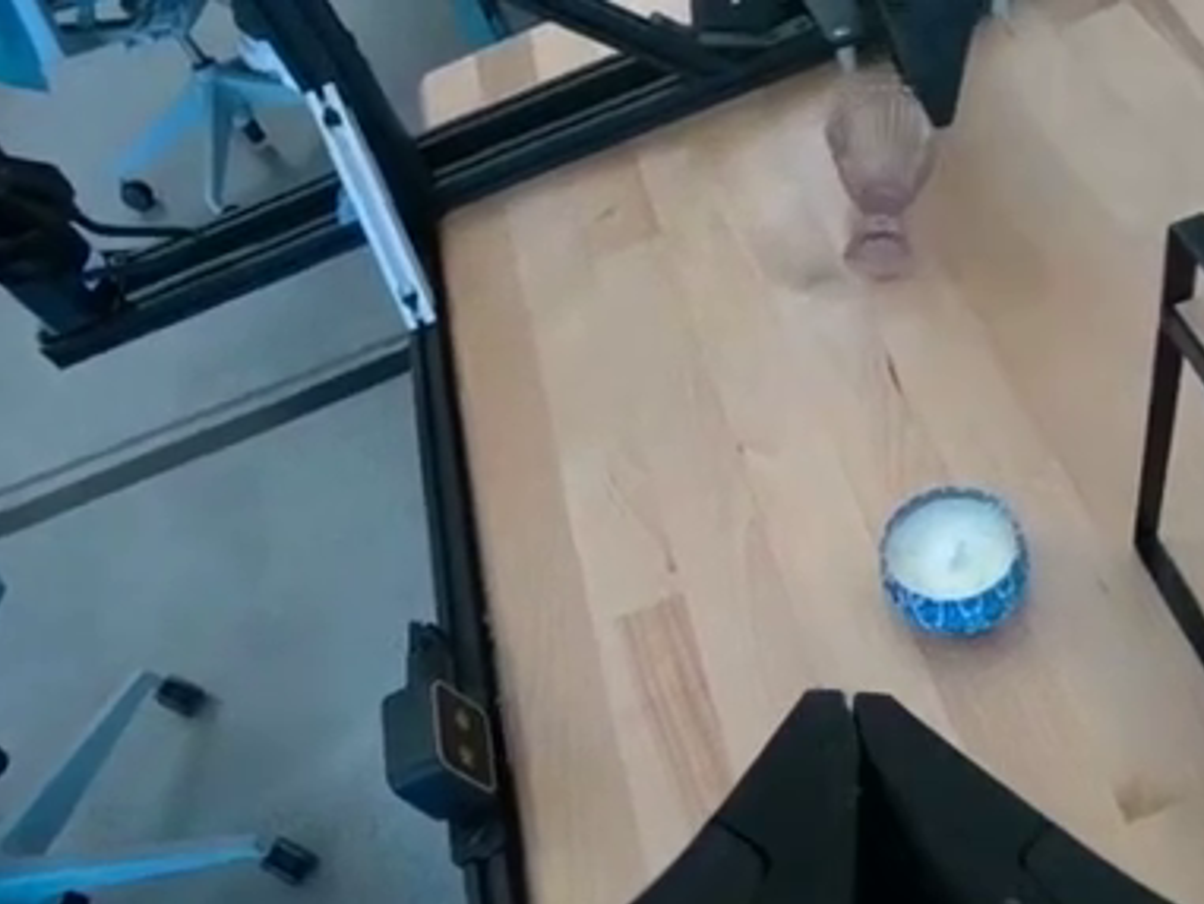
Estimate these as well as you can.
Question: From the camera, how far is the small blue patterned candle at (959, 564) in cm? Number only.
Answer: 43.4

Question: For a 10 cm opening, is the small blue patterned candle at (959, 564) narrow enough?
Answer: Yes.

